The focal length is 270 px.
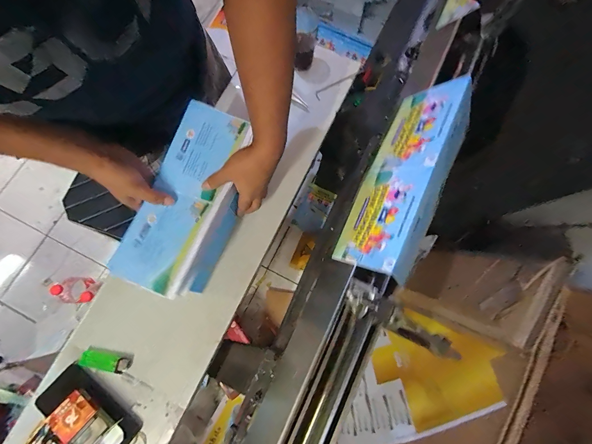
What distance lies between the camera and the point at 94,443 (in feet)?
1.340

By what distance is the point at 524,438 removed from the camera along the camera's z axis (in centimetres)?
57.4

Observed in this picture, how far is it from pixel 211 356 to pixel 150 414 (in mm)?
126

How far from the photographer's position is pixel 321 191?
1.200m

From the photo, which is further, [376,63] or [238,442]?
[376,63]

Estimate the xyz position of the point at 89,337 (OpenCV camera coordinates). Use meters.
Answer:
(-0.362, 0.202, 0.473)

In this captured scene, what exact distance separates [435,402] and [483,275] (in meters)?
0.385

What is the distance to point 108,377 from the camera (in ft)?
1.481

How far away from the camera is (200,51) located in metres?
0.489

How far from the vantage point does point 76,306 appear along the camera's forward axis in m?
1.073

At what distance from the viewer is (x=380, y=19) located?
1069 millimetres

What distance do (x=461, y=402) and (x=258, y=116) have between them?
847 millimetres

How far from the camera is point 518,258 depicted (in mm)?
763

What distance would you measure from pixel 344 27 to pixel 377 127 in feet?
2.343

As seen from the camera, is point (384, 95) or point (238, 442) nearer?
point (238, 442)

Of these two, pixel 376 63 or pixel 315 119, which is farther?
pixel 376 63

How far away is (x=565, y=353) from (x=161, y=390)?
0.813 m

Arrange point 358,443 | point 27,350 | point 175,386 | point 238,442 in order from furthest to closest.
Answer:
point 27,350 > point 358,443 > point 238,442 > point 175,386

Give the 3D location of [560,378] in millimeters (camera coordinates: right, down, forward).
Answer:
(559, 331, 570)

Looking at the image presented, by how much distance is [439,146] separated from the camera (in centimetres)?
36.1

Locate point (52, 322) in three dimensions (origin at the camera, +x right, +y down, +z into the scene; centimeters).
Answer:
(-94.8, 39.3, 104.9)

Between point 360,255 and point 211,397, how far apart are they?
3.284 feet

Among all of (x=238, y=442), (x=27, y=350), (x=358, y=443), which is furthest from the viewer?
(x=27, y=350)
